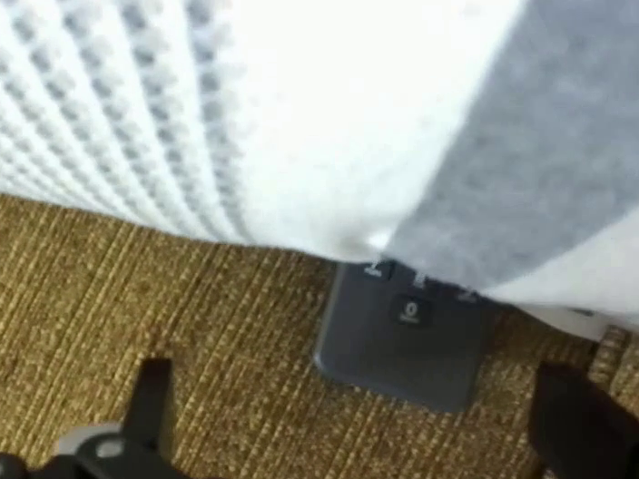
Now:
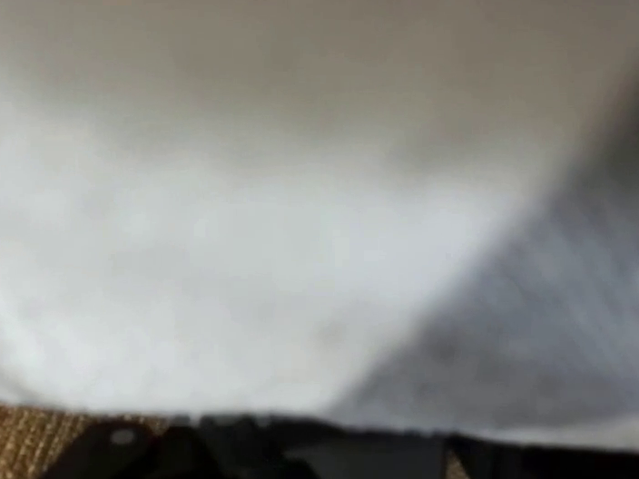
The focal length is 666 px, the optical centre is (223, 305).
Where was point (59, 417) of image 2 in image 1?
[190, 294]
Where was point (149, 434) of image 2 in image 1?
on the gripper
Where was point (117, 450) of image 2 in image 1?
on the gripper
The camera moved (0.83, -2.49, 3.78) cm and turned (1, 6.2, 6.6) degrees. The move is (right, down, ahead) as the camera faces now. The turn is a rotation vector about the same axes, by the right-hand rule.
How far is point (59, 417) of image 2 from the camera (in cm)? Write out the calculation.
Same point in image 1: (190, 294)
Lens distortion: small
Without the rotation = (190, 294) rotated by (-1, -6.2, -6.6) degrees = (117, 314)
Parallax in y = 314 - 417 = -103 px
Pixels from centre = 314 - 305 = 9 px
Depth = (focal length · move down - pixels from centre · move ahead) / parallax = (666 · (-2.49) - 9 · 3.78) / (-103) = (-1658.34 - 34.02) / (-103) = -1692.36 / (-103) = 16.4 cm
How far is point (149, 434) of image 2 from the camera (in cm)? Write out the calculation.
Same point in image 1: it moves with the camera, so can't triangulate
Depth by eye ≈ 11.5 cm
